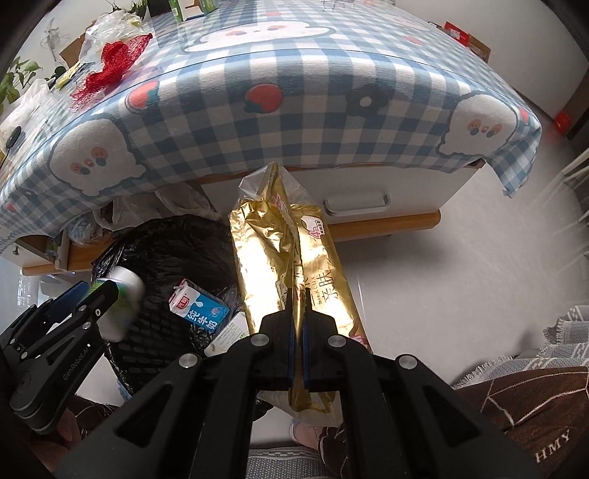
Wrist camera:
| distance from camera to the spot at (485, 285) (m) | 0.522 |
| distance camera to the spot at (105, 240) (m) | 0.356 |
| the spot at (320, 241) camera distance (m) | 0.134 |
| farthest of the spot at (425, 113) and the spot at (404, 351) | spot at (404, 351) |
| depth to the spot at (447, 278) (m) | 0.530 |
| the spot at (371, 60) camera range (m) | 0.104 |
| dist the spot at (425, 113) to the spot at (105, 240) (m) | 0.570 |
